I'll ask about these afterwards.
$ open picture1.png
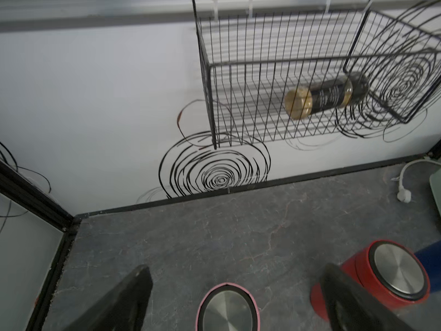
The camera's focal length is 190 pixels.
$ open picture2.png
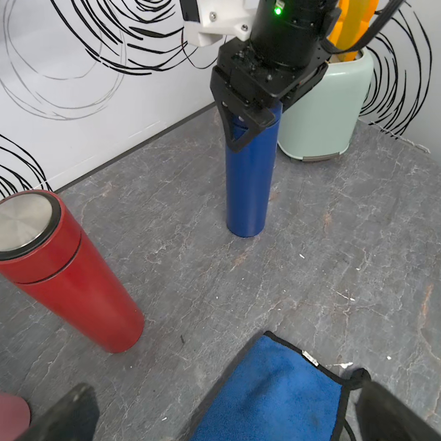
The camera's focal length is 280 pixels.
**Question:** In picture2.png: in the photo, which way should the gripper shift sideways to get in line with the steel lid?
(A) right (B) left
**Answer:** B

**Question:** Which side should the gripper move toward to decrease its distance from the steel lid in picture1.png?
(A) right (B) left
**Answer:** A

